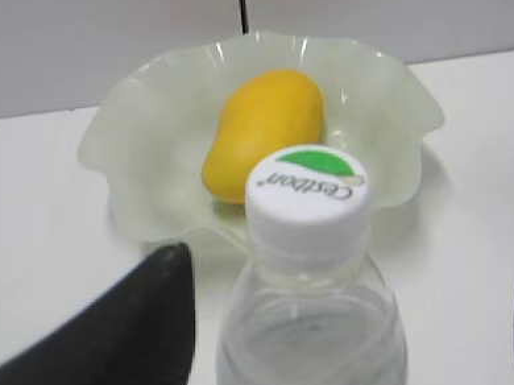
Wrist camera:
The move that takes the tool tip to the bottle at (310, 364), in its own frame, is one centimetre left, four centimetres down and four centimetres forward.
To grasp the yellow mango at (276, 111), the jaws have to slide left.
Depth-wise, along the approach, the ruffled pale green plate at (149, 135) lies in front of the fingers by twenty-eight centimetres.
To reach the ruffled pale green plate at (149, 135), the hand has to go left.
